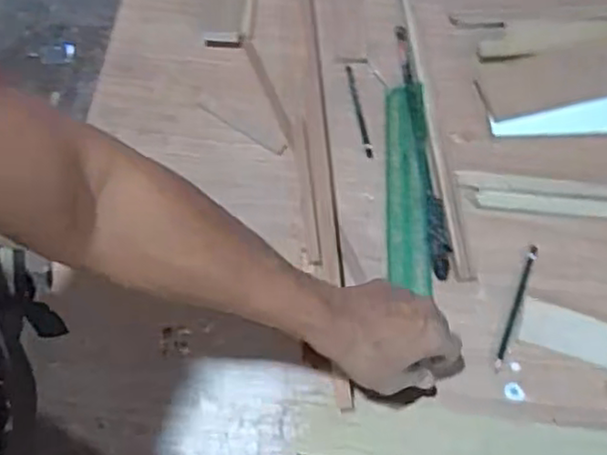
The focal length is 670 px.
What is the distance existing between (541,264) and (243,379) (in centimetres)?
32.1

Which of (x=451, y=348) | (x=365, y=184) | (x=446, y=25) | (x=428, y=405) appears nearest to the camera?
(x=451, y=348)

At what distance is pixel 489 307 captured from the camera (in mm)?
666

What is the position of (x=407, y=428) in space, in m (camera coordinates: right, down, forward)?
(0.095, 0.179, 0.621)

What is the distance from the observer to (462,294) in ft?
2.198

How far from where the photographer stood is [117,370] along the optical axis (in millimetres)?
660

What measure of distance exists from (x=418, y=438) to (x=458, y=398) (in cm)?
6.3

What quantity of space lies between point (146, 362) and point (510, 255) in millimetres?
376

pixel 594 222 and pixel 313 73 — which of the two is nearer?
pixel 594 222

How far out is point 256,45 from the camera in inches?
30.76

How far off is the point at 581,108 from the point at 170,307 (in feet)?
1.618

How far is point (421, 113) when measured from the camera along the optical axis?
0.741m

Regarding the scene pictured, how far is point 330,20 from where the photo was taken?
80.1 centimetres

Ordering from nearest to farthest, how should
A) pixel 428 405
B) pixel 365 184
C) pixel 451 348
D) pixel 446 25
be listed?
1. pixel 451 348
2. pixel 428 405
3. pixel 365 184
4. pixel 446 25

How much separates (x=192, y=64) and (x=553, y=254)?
1.484 feet

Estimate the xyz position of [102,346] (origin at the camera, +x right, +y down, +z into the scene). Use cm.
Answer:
(-19.1, 11.1, 66.7)

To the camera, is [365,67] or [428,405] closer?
[428,405]

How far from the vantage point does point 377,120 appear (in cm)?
74.4

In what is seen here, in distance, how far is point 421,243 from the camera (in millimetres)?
686

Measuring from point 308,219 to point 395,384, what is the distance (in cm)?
21.9

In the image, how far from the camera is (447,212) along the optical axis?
698mm

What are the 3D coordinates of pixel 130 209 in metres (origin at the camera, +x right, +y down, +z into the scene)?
(-0.094, -0.011, 0.373)
